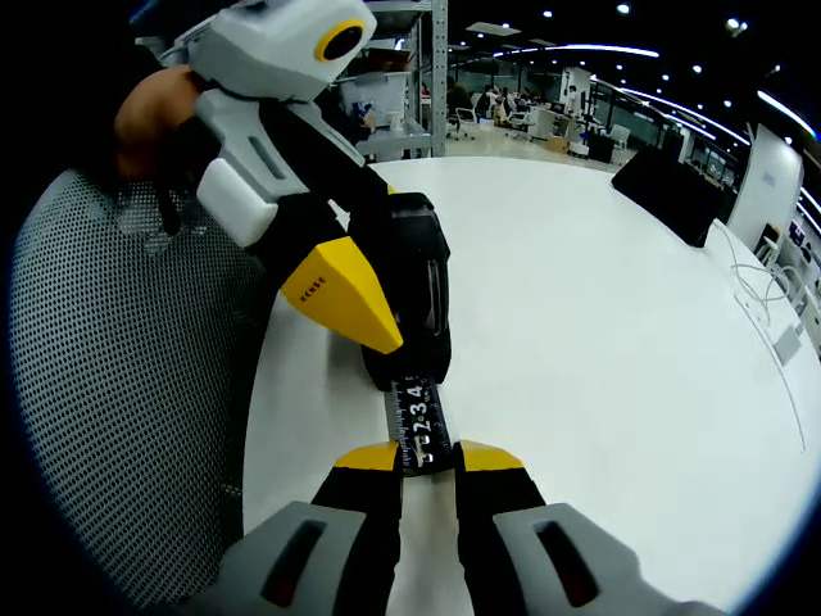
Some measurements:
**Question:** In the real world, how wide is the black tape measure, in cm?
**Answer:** 2.3 centimetres

